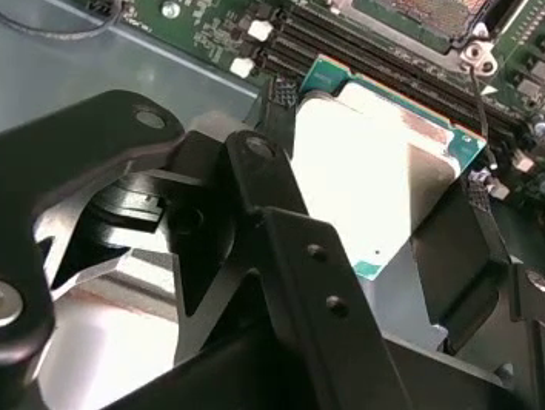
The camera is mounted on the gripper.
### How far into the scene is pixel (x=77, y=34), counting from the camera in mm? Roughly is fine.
Seen from the camera, pixel (x=77, y=34) lies at a depth of 261 millimetres.

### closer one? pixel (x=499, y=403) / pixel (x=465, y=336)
Between pixel (x=499, y=403) and pixel (x=465, y=336), the one that comes first in depth is pixel (x=499, y=403).

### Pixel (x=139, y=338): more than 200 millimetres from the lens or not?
Yes

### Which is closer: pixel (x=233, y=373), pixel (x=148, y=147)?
Of pixel (x=233, y=373) and pixel (x=148, y=147), the camera is closer to pixel (x=233, y=373).

